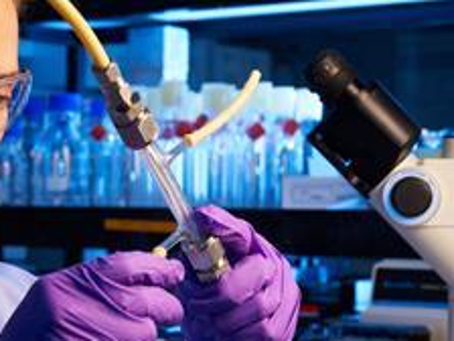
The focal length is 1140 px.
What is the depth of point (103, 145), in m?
2.70
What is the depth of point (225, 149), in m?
2.57
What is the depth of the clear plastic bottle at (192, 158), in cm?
258.2
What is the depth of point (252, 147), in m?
2.54
